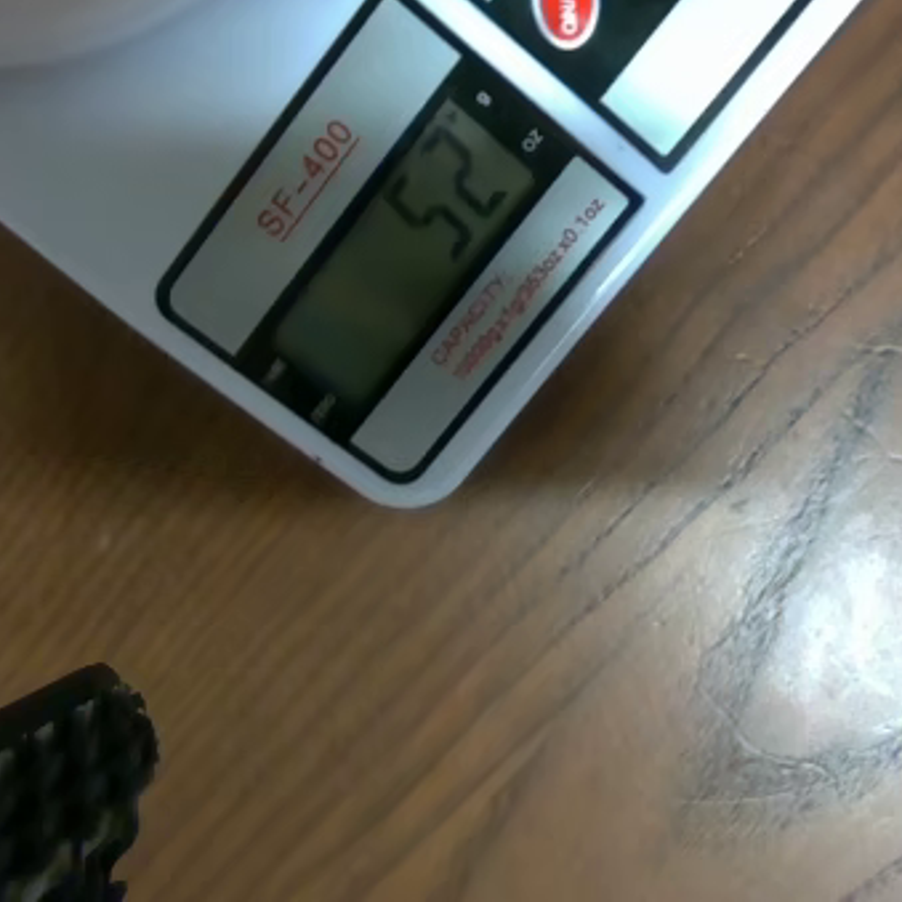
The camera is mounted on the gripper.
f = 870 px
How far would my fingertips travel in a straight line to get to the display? 86 millimetres
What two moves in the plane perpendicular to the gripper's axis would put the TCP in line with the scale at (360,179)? 33 millimetres left, then 45 millimetres up
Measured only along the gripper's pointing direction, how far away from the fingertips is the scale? 79 millimetres
